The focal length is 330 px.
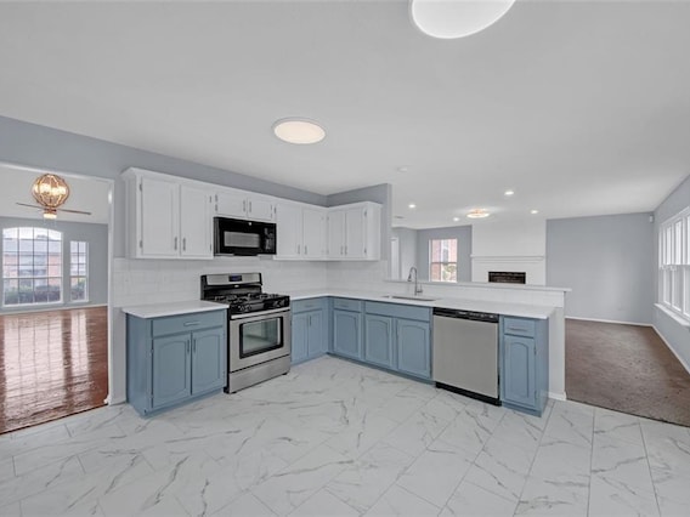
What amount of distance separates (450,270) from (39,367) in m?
9.32

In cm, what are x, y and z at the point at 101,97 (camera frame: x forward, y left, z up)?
(226, 165, 109)

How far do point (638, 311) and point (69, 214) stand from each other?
1317cm

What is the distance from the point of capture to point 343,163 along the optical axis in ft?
12.1

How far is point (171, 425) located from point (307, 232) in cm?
277

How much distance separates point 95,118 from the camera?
2591 millimetres

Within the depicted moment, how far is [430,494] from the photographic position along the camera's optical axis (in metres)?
1.91

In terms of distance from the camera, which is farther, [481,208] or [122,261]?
[481,208]

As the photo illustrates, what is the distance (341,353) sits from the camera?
439 centimetres

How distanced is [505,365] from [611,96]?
2.23 meters

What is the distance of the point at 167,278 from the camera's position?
11.6 ft

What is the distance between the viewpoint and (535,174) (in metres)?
4.09

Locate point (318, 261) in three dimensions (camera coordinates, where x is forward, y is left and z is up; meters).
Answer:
(5.28, 0.41, -0.05)

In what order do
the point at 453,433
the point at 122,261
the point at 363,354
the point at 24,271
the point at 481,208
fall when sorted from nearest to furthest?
the point at 453,433, the point at 122,261, the point at 363,354, the point at 481,208, the point at 24,271

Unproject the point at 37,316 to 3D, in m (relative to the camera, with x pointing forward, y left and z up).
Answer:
(7.64, 7.00, -1.32)

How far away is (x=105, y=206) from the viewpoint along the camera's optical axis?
7966 mm

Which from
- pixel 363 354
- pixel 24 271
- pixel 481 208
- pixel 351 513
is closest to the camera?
pixel 351 513

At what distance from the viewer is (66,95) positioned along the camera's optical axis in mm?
2244

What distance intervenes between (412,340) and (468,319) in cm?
70

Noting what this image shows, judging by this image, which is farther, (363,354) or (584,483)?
(363,354)

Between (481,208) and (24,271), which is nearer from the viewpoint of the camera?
(481,208)

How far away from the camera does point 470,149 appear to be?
3.24 metres

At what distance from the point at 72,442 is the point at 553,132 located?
14.7 ft
